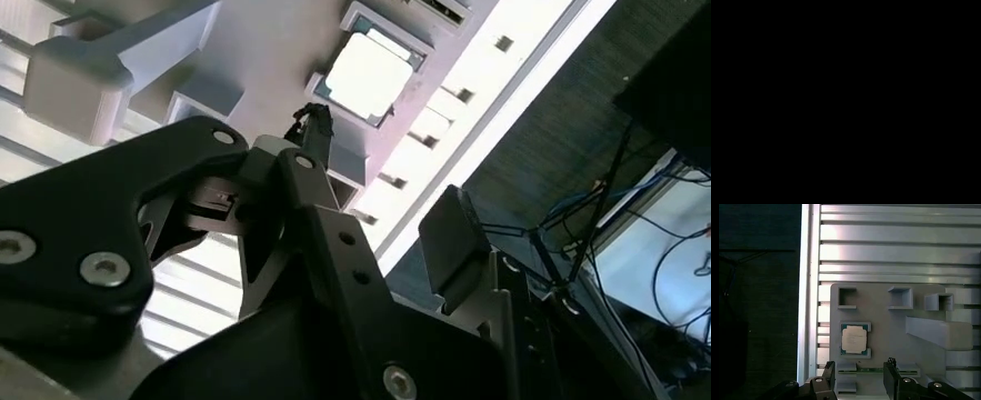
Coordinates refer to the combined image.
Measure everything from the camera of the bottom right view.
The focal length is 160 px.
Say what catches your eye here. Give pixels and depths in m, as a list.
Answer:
- cpu (853, 340): 0.286 m
- tall post (940, 334): 0.176 m

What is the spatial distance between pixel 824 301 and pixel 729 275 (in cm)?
104.8

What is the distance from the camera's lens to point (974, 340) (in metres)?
0.309

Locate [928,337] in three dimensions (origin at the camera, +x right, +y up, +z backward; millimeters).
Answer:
(106, -45, -217)

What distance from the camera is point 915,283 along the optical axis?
31.2 cm

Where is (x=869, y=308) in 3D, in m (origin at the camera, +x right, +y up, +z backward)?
(0.036, -0.007, -0.305)

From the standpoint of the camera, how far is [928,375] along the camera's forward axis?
11.83 inches

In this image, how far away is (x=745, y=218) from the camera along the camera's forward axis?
1.182 m

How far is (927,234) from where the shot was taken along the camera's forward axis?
314 millimetres

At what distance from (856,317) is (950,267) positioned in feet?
0.687

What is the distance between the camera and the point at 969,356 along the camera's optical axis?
1.009 ft

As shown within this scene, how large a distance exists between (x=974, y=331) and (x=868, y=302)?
213 mm

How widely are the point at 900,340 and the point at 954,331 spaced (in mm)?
145

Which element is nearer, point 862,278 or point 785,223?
point 862,278

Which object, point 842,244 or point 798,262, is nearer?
point 842,244

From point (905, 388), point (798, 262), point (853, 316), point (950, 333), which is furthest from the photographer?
point (798, 262)

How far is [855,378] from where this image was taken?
0.299 metres

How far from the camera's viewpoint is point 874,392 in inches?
11.75
